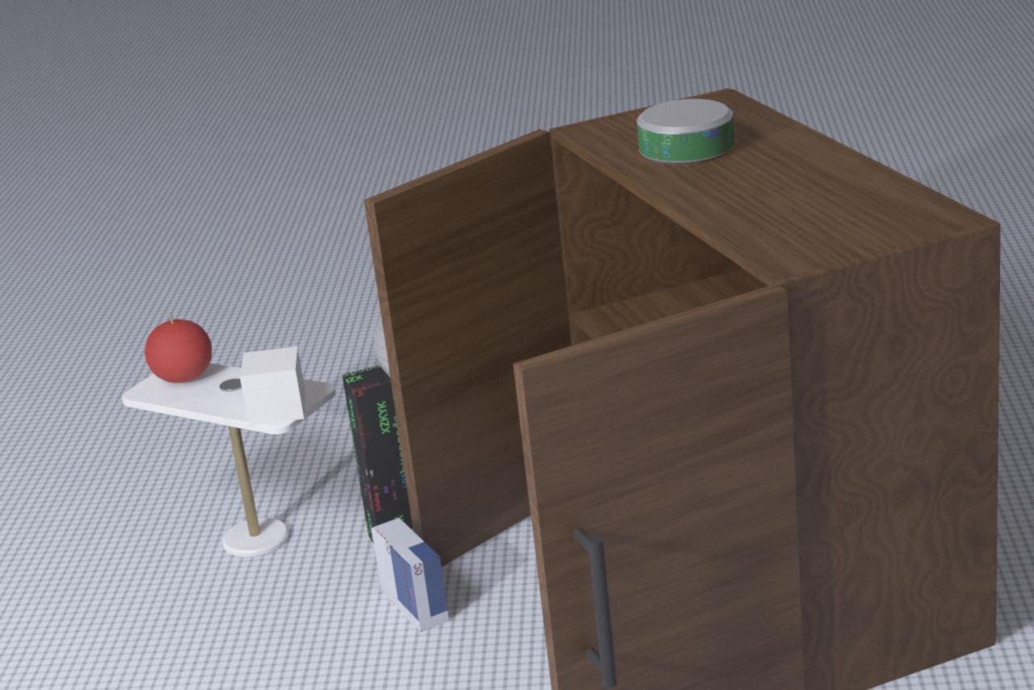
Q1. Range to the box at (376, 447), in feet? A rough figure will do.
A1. 6 ft.

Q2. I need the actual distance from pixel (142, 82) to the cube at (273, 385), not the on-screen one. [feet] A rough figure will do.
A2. 6 ft.

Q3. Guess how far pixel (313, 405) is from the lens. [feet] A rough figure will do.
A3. 6 ft.

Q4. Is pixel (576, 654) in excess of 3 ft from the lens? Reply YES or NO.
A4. YES.

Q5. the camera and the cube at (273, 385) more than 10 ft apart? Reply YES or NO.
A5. NO.

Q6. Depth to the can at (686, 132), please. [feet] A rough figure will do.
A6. 5 ft.

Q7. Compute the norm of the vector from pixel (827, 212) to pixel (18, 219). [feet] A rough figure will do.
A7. 6 ft.

